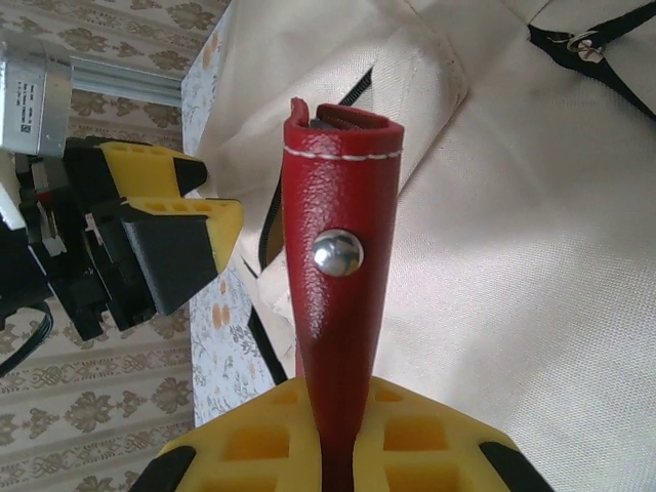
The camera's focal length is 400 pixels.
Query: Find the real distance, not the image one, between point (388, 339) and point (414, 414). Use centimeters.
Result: 16.6 centimeters
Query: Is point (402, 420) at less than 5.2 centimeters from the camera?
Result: No
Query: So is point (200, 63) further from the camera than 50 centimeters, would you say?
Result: Yes
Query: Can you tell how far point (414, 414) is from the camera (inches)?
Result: 2.8 inches
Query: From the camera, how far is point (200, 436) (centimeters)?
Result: 6.6 centimeters
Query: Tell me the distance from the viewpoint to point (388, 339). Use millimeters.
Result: 235 millimeters
